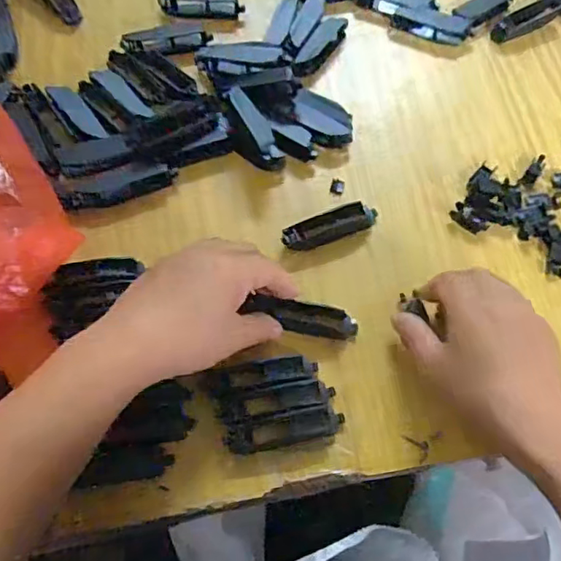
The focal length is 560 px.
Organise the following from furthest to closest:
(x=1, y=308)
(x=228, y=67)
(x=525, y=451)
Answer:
1. (x=228, y=67)
2. (x=1, y=308)
3. (x=525, y=451)

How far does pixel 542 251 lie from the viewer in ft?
1.364

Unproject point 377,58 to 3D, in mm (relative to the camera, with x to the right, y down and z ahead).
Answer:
(85, -194, 500)

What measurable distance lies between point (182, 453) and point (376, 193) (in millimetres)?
239

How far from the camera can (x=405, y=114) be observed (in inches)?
18.73

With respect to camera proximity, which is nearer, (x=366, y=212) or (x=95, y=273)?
(x=95, y=273)

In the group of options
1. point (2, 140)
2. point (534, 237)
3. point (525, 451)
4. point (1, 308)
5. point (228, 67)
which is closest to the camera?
point (525, 451)

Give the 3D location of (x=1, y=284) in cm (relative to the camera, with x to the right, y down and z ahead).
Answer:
(-15.9, 0.2, 32.7)

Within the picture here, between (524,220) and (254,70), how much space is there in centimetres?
24.2

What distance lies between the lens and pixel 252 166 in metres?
0.444

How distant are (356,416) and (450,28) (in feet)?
1.192

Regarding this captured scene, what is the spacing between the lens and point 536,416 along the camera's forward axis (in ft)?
0.977

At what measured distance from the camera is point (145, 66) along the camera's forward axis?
1.576ft

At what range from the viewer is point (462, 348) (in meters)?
0.316

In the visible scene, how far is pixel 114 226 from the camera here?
0.420 metres

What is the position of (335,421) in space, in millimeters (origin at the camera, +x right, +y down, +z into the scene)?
(35, 90, 355)

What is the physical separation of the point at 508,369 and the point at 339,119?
0.245 metres

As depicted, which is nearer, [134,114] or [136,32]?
[134,114]

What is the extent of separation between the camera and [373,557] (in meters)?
0.467

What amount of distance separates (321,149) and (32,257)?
23.1 cm

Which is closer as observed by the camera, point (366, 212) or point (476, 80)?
point (366, 212)

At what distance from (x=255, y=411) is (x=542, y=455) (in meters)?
0.168

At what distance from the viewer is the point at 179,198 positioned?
0.435 metres
